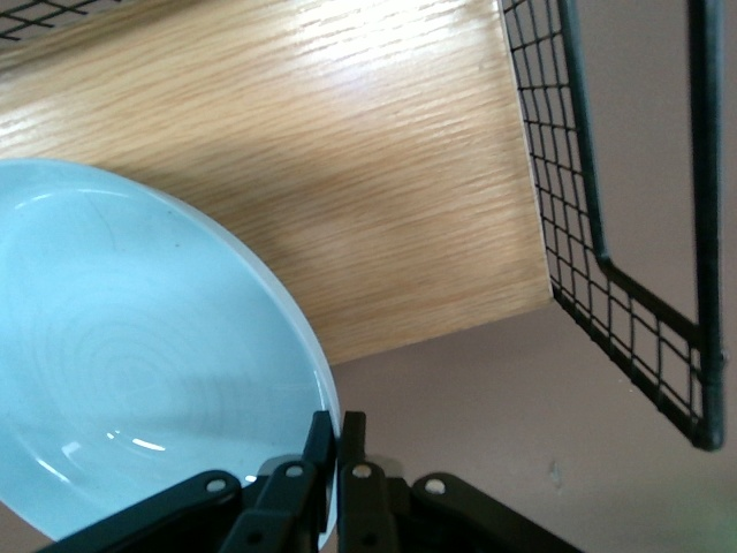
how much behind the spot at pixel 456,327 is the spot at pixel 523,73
Estimated 4.4 in.
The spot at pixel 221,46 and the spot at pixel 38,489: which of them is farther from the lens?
Farther: the spot at pixel 38,489
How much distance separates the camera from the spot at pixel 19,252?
Around 6.6 in.
